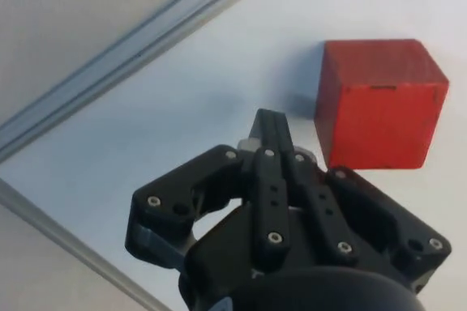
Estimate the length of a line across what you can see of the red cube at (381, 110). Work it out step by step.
True size ≈ 6.9 cm
Endpoints: (381, 40), (381, 168)
Size in pixels = 168 - 40 = 128 px
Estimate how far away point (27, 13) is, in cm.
26.0
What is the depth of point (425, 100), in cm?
22.0
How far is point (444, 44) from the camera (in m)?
0.26
